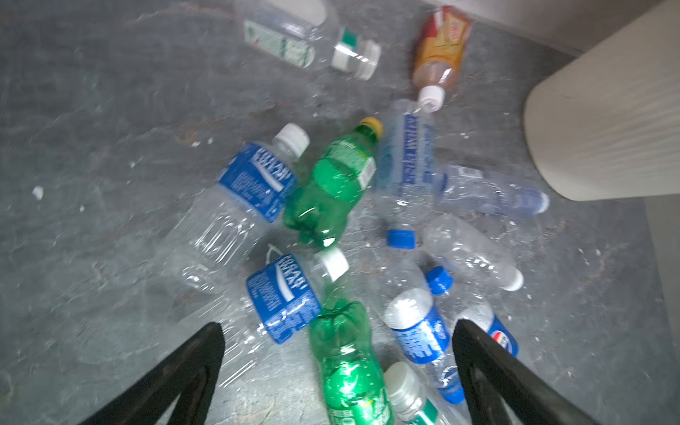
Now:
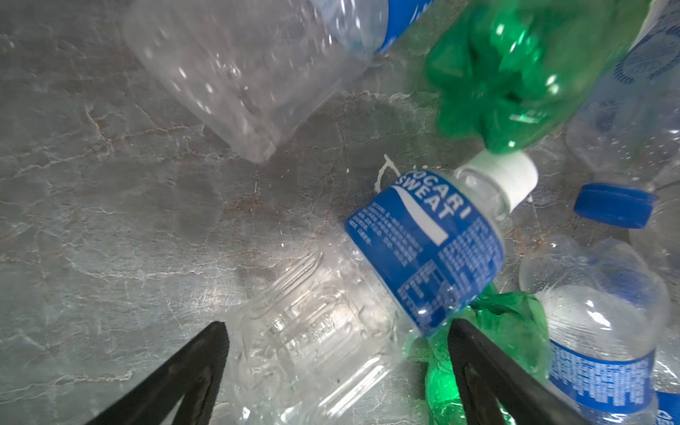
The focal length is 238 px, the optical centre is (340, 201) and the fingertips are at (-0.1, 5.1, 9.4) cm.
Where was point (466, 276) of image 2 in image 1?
[299, 316]
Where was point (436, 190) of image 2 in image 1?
[294, 273]
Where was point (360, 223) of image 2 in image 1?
[253, 284]
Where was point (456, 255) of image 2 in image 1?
[295, 306]
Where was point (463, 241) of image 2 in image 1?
[299, 300]
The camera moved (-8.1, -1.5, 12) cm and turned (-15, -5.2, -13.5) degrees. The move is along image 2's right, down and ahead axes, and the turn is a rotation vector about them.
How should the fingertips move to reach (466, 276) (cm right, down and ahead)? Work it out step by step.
In image 1: (299, 316)
Lens distortion: small
Corrected for the turn = (299, 316) rotated by (15, 5.2, 13.5) degrees = (307, 237)
Disparity in x = 307 - 466 = -159 px
Pixels from centre = 307 - 340 = -33 px
Depth = (focal length · move right - pixels from centre · move ahead) / disparity = (238 · (-8.1) - (-33) · 12) / (-159) = (-1927.8 - (-396)) / (-159) = -1531.8 / (-159) = 9.6 cm
Right of the camera = (x - centre x) · depth / focal length = (466 - 340) · 9.6 / 238 = 5.1 cm
Down from the camera = (y - centre y) · depth / focal length = (276 - 201) · 9.6 / 238 = 3.0 cm
Offset = (right, down, depth) - fingertips = (5.1, 3.0, 9.6) - (-0.1, 5.1, 9.4) = (5.2, -2.1, 0.2) cm
Between the fingers? no
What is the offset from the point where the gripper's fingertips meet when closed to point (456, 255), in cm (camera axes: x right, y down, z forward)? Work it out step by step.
In image 1: (295, 306)
Lens distortion: small
Corrected for the turn = (295, 306) rotated by (15, 5.2, 13.5) degrees = (305, 228)
Disparity in x = 305 - 456 = -151 px
Pixels from centre = 305 - 340 = -35 px
Depth = (focal length · move right - pixels from centre · move ahead) / disparity = (238 · (-8.1) - (-35) · 12) / (-151) = (-1927.8 - (-420)) / (-151) = -1507.8 / (-151) = 10.0 cm
Right of the camera ≈ 4.9 cm
Down from the camera ≈ 2.1 cm
Offset = (right, down, depth) - fingertips = (4.9, 2.1, 10.0) - (-0.1, 5.1, 9.4) = (5.0, -3.0, 0.6) cm
Between the fingers? no
